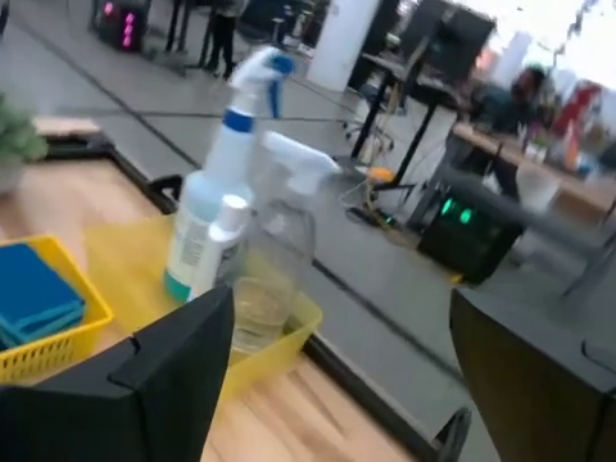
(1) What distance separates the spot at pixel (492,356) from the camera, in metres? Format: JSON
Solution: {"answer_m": 0.09}
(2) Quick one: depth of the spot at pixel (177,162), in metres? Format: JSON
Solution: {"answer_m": 3.00}
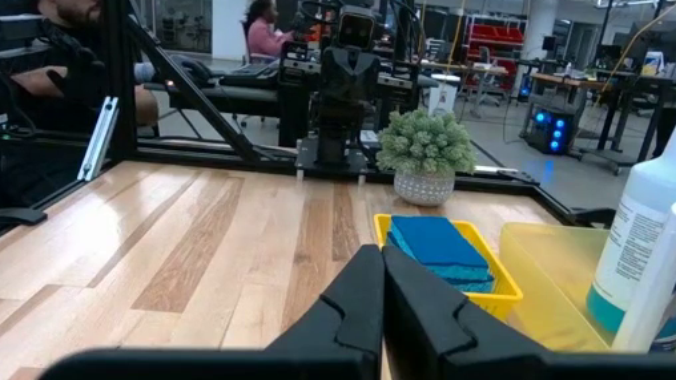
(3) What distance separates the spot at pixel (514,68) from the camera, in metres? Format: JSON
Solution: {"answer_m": 4.78}
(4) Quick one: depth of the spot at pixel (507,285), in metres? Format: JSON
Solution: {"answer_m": 0.37}
